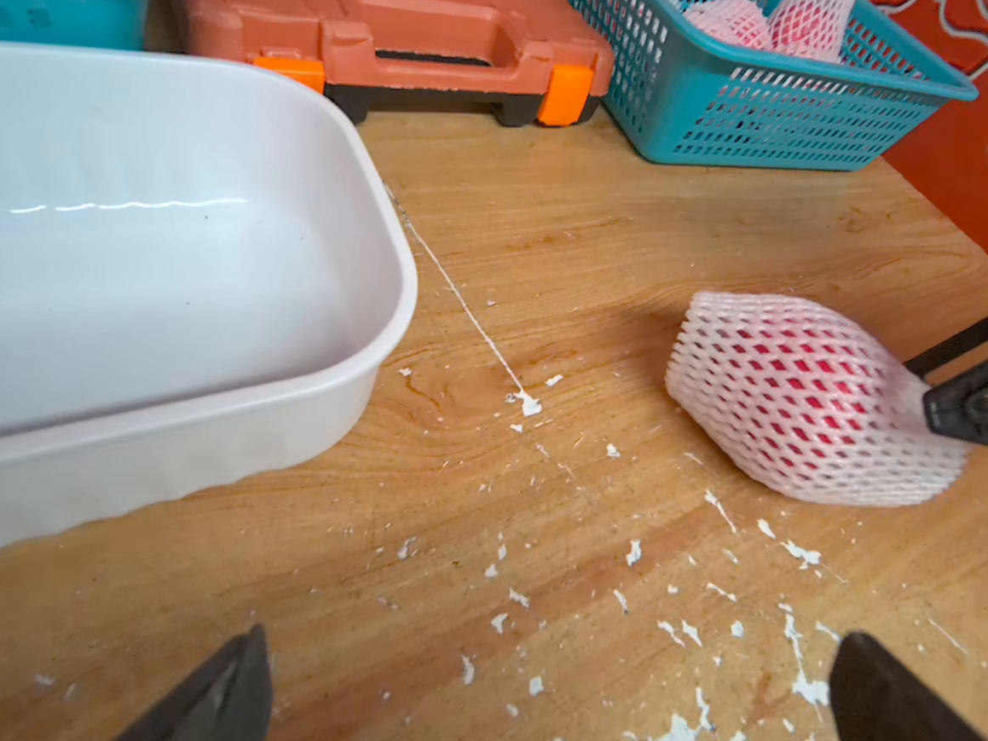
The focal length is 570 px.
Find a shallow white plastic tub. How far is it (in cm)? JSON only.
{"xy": [70, 266], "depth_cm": 22.9}
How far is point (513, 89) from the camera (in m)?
0.377
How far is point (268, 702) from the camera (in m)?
0.098
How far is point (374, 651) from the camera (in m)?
0.185
